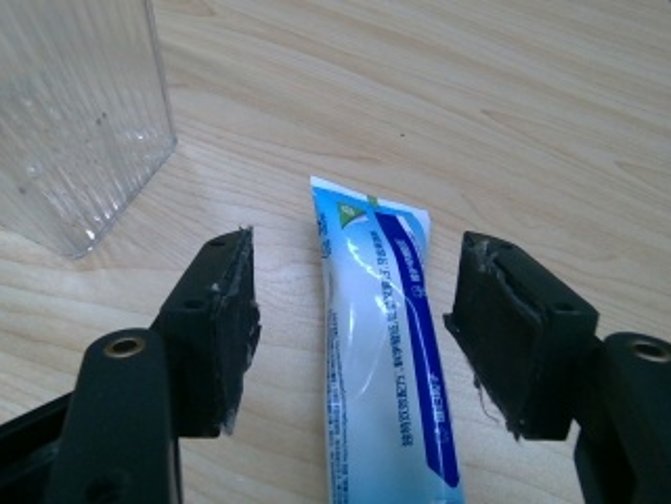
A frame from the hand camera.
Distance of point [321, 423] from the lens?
around 6.7 inches
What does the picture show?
A blue-and-white tube with printed text lies on a light wood-grain surface between two black gripper fingers, with a clear plastic container at the upper left.
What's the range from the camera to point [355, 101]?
around 9.9 inches
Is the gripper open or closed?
Open
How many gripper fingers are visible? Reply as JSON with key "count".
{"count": 2}
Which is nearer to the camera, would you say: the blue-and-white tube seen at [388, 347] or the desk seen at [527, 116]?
the blue-and-white tube
